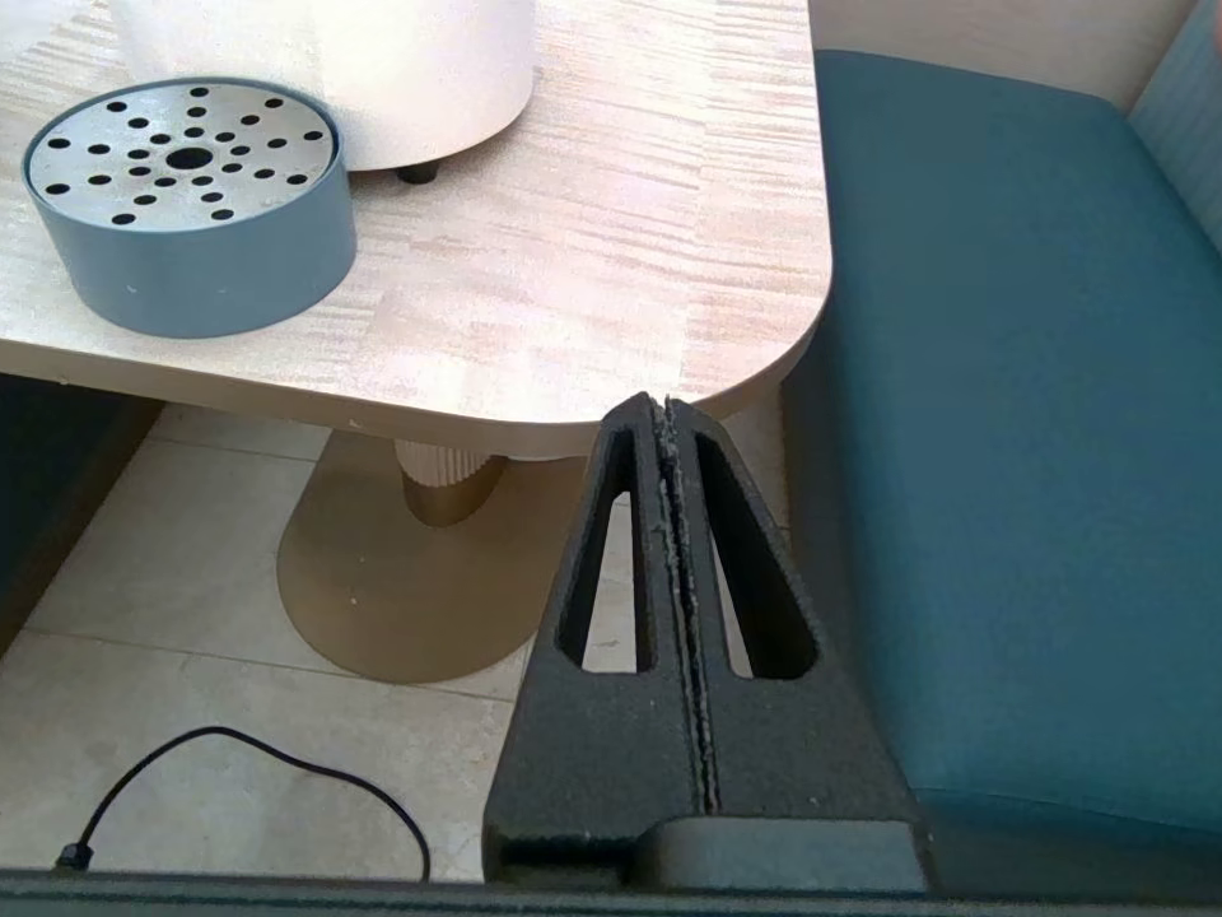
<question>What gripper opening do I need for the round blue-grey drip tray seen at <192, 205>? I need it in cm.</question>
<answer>11.2</answer>
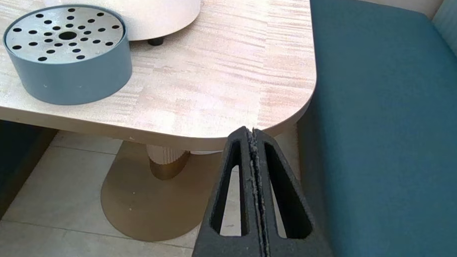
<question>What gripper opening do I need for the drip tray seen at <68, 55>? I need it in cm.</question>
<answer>11.2</answer>
